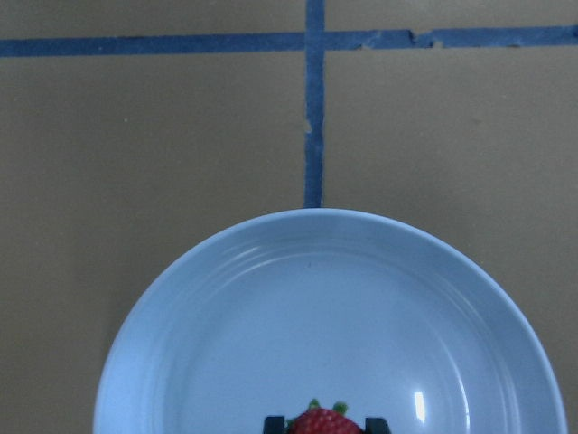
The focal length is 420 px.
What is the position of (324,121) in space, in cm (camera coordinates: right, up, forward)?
(1.7, 4.7, 20.9)

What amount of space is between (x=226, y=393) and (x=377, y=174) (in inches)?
5.11

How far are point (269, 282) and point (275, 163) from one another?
59 millimetres

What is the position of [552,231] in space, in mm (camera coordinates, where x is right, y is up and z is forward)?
(124, -8, 197)

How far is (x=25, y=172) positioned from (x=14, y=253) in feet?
0.141

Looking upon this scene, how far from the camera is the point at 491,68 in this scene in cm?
20.4

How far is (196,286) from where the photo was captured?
0.194 m

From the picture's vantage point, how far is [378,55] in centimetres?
20.8

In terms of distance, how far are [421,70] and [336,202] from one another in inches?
3.03

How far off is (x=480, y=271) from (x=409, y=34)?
12.0cm

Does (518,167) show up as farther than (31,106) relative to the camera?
No

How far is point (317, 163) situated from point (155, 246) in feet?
0.302

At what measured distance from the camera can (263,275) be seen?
0.201 m

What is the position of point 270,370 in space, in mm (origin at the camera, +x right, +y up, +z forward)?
(-10, -75, 202)

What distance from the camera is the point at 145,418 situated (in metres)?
0.196

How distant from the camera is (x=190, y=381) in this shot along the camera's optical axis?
203 mm

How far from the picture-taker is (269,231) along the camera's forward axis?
0.187 meters

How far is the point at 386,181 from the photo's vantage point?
0.671 ft

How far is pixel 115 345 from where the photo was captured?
0.609 feet

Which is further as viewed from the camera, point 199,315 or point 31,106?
point 31,106

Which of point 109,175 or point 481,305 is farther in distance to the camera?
point 109,175
